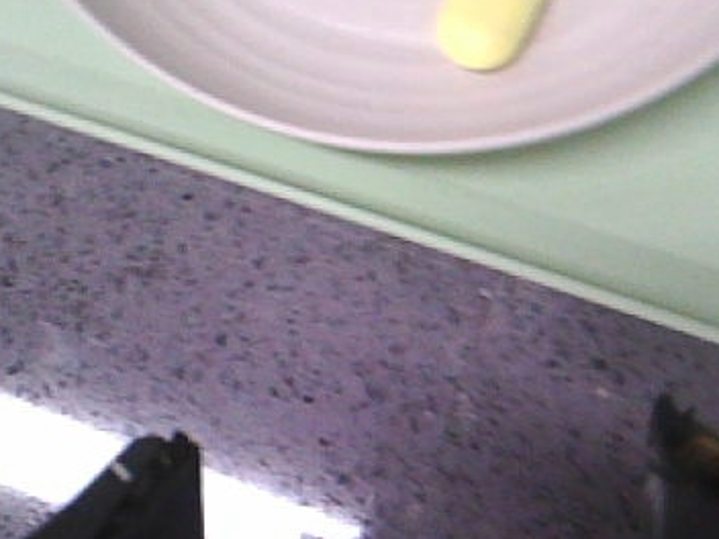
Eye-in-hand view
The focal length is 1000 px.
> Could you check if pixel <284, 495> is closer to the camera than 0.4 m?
yes
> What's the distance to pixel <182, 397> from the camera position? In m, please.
0.251 m
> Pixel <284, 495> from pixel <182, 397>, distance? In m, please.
0.035 m
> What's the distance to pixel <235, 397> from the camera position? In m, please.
0.250 m
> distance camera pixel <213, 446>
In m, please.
0.248 m
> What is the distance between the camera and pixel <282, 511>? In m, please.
0.244 m
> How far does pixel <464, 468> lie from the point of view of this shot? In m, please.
0.240 m
